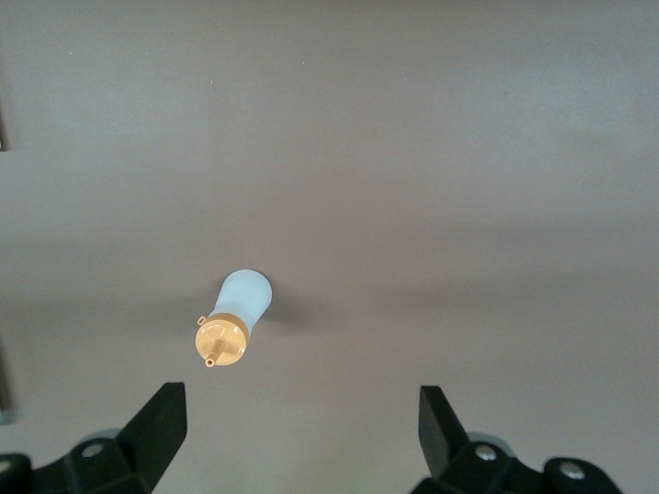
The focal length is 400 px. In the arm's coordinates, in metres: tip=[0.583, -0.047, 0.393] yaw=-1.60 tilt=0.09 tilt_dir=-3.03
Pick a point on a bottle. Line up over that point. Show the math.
Bottle: at (245, 293)
Going straight down, the gripper lands at: (317, 234)
Offset right in the image ≈ -0.090 m
Offset up in the image ≈ -0.064 m
Image right, in the arm's axes = (cos(yaw), sin(yaw)) = (cos(-1.60), sin(-1.60)) = (-0.029, -1.000)
Image up, in the arm's axes = (-sin(yaw), cos(yaw)) = (1.000, -0.029)
Move = offset right × image right + offset up × image up = -0.090 × (-0.029, -1.000) + (-0.064) × (1.000, -0.029) = (-0.061, 0.092) m
Target = tip + move = (0.583, -0.047) + (-0.061, 0.092) = (0.522, 0.045) m
Length of the move = √((-0.061)² + 0.092²) = 0.110 m
Already lined up (within 0.02 m)? 0.110 ≥ 0.02, so no
